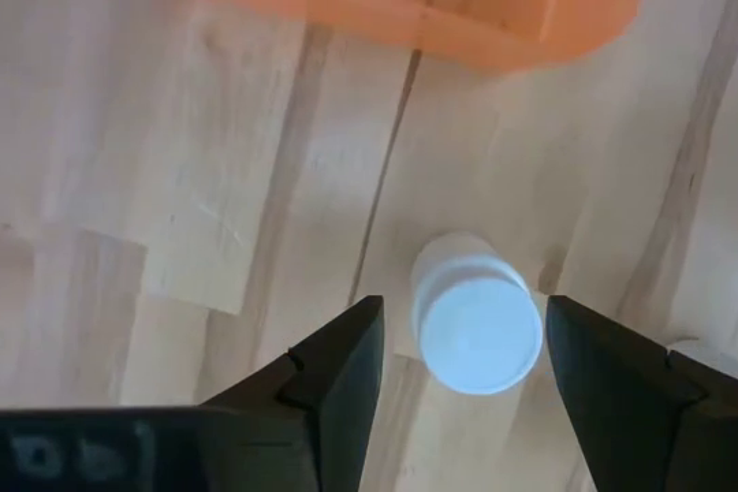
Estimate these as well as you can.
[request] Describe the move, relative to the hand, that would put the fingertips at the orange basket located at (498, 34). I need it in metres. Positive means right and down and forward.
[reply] 0.016, -0.072, 0.101
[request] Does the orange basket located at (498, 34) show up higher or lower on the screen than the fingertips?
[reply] higher
